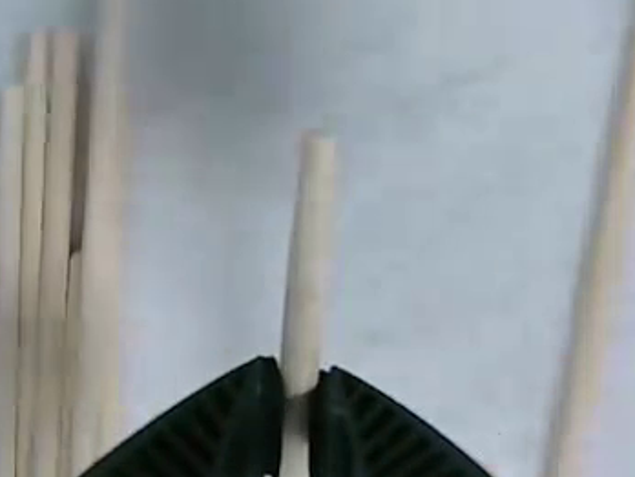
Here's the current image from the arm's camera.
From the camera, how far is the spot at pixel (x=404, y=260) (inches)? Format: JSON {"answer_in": 7.7}
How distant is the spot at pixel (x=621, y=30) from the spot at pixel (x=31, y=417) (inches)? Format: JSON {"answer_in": 6.4}
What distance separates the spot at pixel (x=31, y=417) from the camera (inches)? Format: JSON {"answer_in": 7.4}
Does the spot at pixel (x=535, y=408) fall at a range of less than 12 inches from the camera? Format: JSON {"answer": true}
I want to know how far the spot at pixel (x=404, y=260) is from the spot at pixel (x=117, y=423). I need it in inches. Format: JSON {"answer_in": 3.0}
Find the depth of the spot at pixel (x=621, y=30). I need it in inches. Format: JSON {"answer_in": 7.6}
